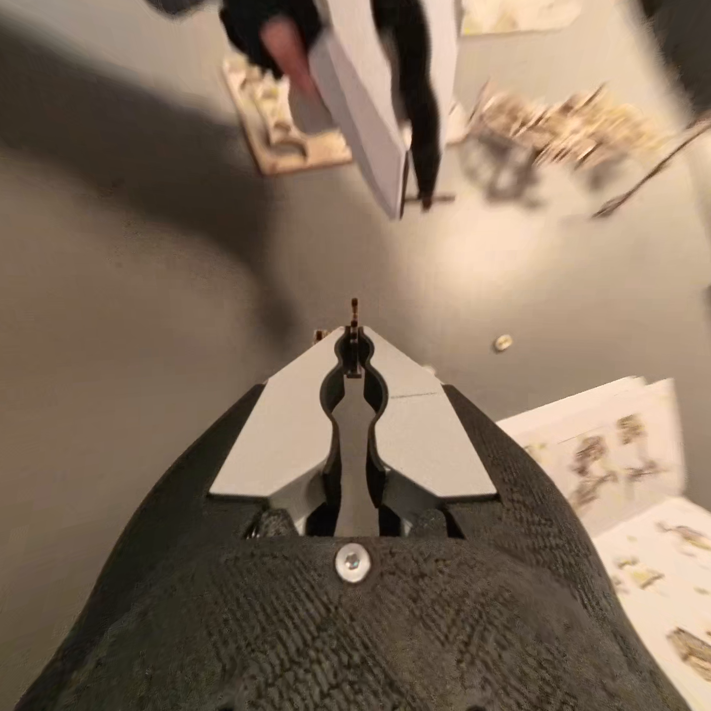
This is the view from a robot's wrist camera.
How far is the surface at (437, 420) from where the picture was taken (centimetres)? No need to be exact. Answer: It's roughly 8 cm from the lens.
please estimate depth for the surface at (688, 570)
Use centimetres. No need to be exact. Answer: It's 17 cm away.
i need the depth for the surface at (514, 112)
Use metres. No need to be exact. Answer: 0.23 m, roughly.
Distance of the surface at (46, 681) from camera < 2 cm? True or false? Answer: false
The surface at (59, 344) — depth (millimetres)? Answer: 158 mm or so.
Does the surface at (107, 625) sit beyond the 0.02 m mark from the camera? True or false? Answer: true
